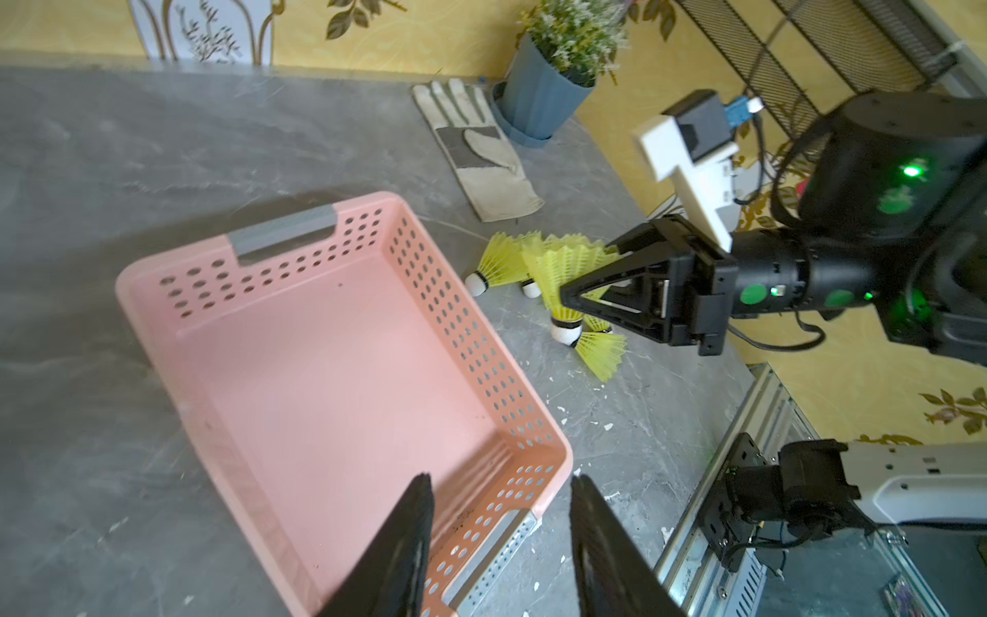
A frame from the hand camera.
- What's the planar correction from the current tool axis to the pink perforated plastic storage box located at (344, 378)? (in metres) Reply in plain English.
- Shift 0.141 m left and 0.119 m down.
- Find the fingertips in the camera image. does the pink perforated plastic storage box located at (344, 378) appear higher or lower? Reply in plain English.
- In the camera image, the pink perforated plastic storage box located at (344, 378) appears higher than the fingertips.
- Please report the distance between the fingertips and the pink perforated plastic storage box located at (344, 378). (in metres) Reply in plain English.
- Estimated at 0.267 m.
